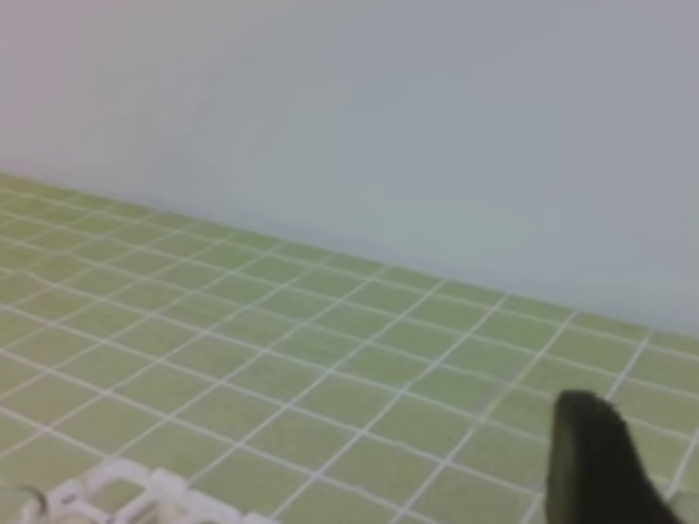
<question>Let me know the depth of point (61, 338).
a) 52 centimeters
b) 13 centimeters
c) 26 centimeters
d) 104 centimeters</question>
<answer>a</answer>
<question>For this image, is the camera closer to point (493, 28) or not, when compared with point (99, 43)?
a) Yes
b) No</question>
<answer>a</answer>
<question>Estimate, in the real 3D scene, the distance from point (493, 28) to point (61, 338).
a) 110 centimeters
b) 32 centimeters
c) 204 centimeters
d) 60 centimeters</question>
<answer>b</answer>
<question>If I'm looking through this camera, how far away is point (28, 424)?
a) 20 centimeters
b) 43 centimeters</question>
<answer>b</answer>
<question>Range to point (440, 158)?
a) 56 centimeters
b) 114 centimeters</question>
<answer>a</answer>
